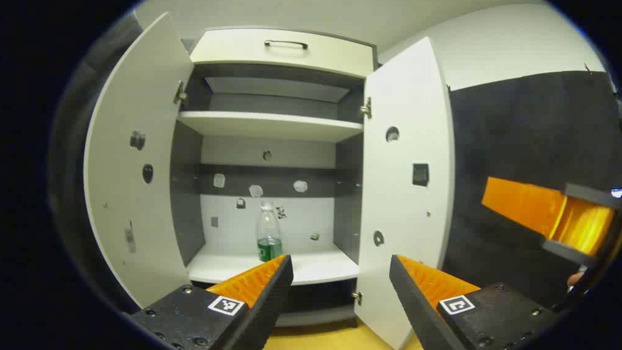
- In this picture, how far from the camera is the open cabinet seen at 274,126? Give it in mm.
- 486 millimeters
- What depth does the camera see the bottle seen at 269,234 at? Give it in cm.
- 43.4 centimeters
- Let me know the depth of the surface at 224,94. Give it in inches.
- 24.6 inches
